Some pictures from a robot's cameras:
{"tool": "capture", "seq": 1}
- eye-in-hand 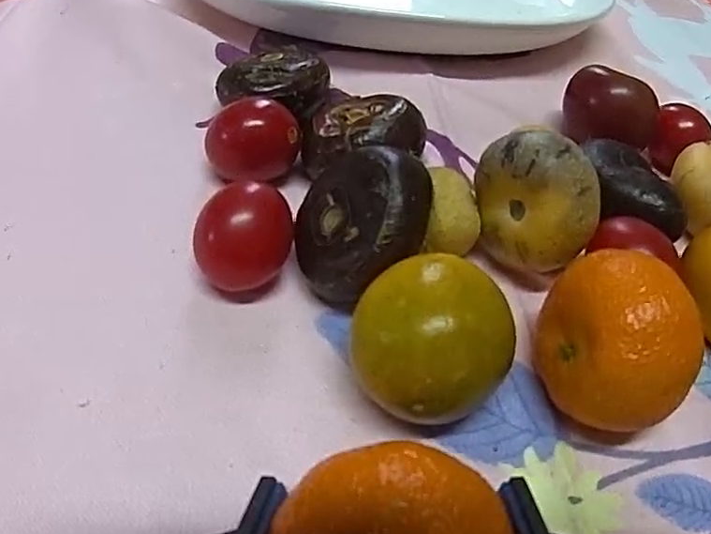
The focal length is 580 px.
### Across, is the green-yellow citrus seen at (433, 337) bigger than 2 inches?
no

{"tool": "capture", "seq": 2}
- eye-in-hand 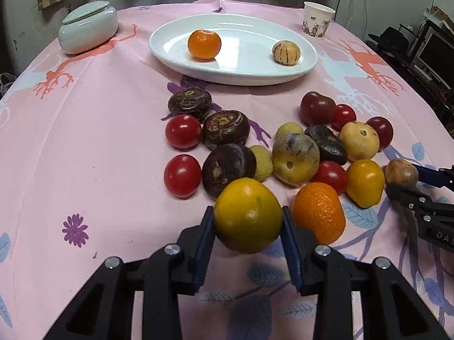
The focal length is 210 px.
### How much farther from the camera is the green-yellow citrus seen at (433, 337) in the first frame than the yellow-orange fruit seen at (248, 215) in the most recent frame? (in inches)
0.9

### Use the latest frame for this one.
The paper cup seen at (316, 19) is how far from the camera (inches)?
13.8

